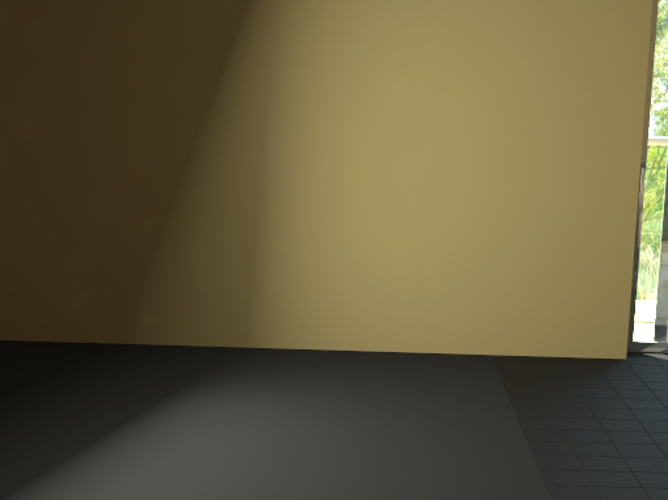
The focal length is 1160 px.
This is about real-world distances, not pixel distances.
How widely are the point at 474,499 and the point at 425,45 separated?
241 centimetres

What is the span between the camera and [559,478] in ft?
12.0

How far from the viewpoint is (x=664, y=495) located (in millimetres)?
3513

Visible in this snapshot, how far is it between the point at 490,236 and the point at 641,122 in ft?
2.78

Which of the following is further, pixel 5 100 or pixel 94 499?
pixel 5 100

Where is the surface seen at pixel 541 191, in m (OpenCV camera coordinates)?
(0.95, -0.27, 5.27)

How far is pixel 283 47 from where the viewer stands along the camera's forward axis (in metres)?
5.23

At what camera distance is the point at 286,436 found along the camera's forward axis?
4.05 m

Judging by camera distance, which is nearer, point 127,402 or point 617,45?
point 127,402

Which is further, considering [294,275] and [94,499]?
[294,275]

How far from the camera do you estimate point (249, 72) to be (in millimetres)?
5248

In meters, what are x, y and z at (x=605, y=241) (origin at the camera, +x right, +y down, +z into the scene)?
(1.25, -0.04, 5.29)

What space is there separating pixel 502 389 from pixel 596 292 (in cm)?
85

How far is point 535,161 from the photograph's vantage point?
17.2 ft

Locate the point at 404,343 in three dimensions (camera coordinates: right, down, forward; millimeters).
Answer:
(327, 437, 5390)

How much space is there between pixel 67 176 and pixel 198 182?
59cm

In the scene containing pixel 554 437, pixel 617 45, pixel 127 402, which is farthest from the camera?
pixel 617 45

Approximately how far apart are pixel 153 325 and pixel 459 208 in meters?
1.51

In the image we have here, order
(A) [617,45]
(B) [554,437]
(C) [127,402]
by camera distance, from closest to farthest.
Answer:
(B) [554,437]
(C) [127,402]
(A) [617,45]

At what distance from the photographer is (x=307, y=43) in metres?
5.22

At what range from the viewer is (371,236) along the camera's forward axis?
5.32 meters

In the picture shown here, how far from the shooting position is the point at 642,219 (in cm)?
544

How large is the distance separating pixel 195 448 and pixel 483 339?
74.5 inches
